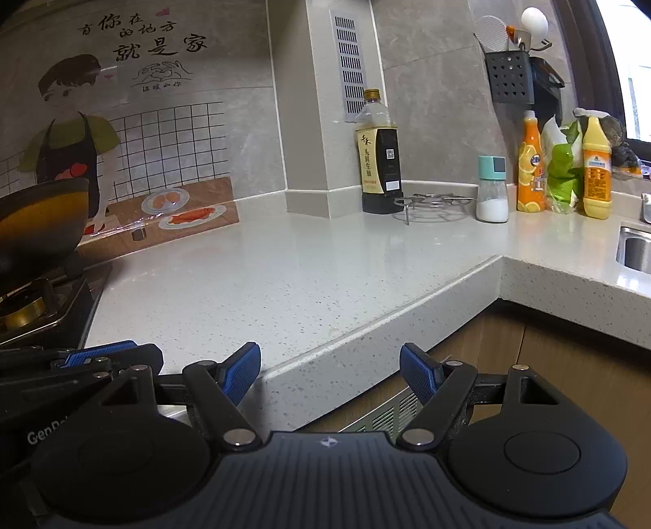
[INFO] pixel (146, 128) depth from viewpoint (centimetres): 53.9
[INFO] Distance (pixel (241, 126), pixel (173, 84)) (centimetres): 20.9
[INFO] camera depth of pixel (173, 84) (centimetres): 54.0
